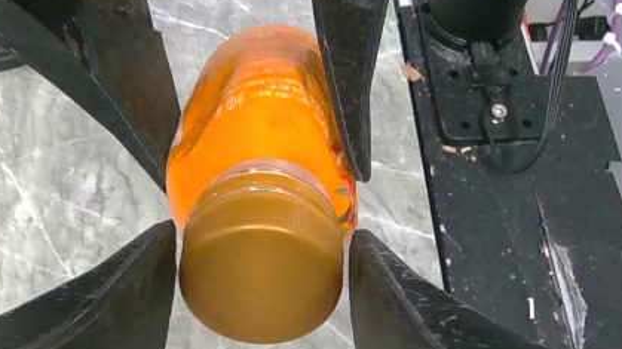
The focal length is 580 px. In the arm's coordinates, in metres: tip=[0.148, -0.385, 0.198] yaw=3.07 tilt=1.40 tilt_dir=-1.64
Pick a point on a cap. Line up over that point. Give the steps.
Cap: pixel (263, 236)
Where the gripper would land: (263, 242)
Gap right in the image ≈ 0.001 m
Gap up in the image ≈ -0.006 m
Image right, in the arm's axes = (cos(yaw), sin(yaw)) = (cos(3.07), sin(3.07)) = (-0.997, 0.072)
Image up, in the arm's axes = (-sin(yaw), cos(yaw)) = (-0.072, -0.997)
Move = gap right * image right + gap up * image up = 0.001 * (-0.997, 0.072) + (-0.006) * (-0.072, -0.997) = (-0.001, 0.006) m
Goal = tip + move = (0.148, -0.385) + (-0.001, 0.006) = (0.147, -0.379) m
Distance to move = sqrt((-0.001)^2 + 0.006^2) = 0.006 m
Lined up before the move (within 0.02 m)? 0.006 < 0.02, so yes
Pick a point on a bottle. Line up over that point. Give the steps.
Bottle: pixel (260, 180)
Where the gripper would land: (263, 242)
Gap right in the image ≈ -0.001 m
Gap up in the image ≈ 0.010 m
Image right, in the arm's axes = (cos(yaw), sin(yaw)) = (cos(3.07), sin(3.07)) = (-0.997, 0.072)
Image up, in the arm's axes = (-sin(yaw), cos(yaw)) = (-0.072, -0.997)
Move = gap right * image right + gap up * image up = -0.001 * (-0.997, 0.072) + 0.010 * (-0.072, -0.997) = (0.000, -0.010) m
Goal = tip + move = (0.148, -0.385) + (0.000, -0.010) = (0.148, -0.395) m
Distance to move = sqrt(0.000^2 + (-0.010)^2) = 0.010 m
Lined up before the move (within 0.02 m)? 0.010 < 0.02, so yes
